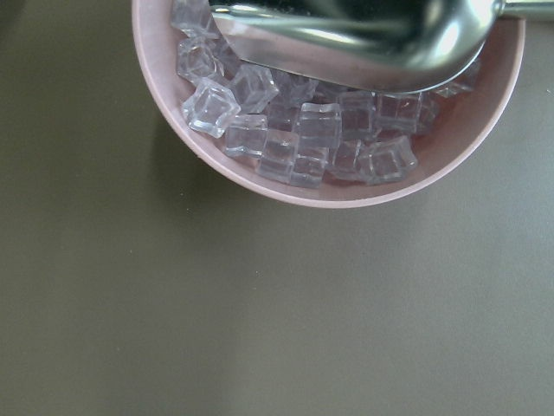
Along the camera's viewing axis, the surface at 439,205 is 0.30 m out.
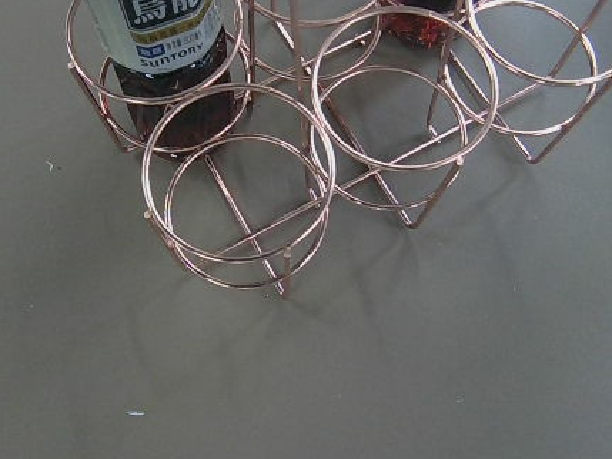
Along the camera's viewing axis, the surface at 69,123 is 0.42 m out.
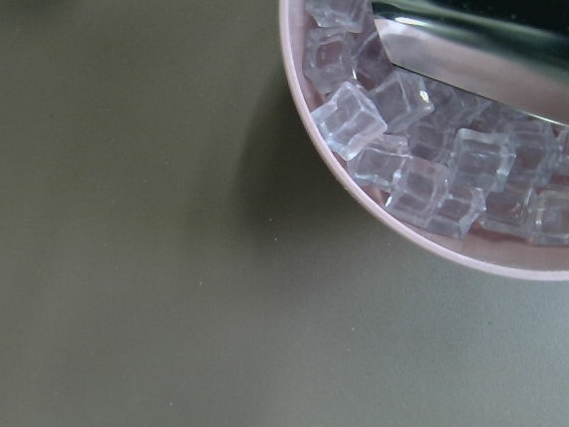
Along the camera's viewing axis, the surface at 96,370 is 0.26 m out.
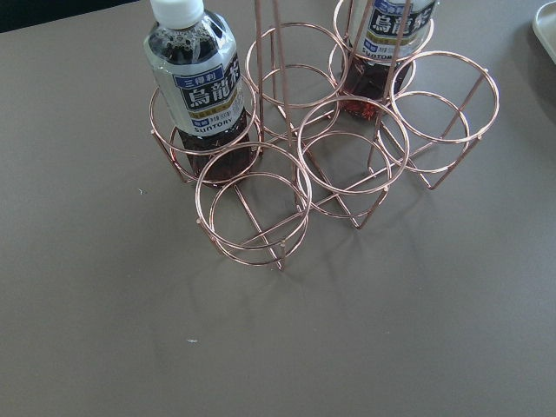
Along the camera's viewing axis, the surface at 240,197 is 0.42 m out.
